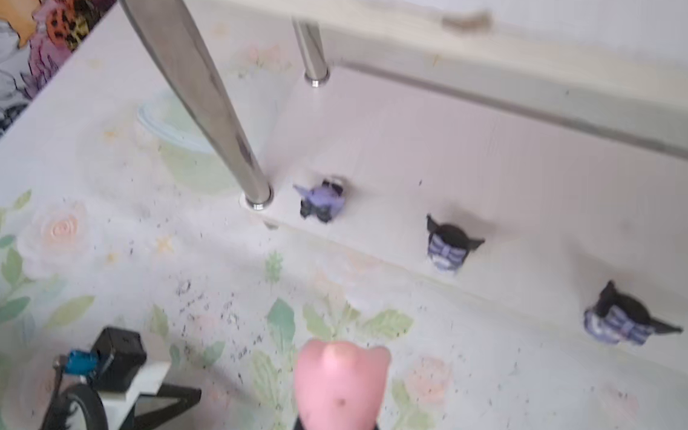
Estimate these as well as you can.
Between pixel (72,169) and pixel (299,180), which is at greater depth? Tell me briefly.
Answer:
Pixel (72,169) lies farther out.
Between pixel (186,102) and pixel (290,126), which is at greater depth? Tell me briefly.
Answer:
Pixel (290,126) lies farther out.
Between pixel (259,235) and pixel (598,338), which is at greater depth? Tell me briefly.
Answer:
Pixel (259,235) lies farther out.
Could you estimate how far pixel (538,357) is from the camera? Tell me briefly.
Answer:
It's about 42.1 centimeters away.
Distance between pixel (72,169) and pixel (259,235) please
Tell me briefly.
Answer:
Somewhere around 28.3 centimeters.
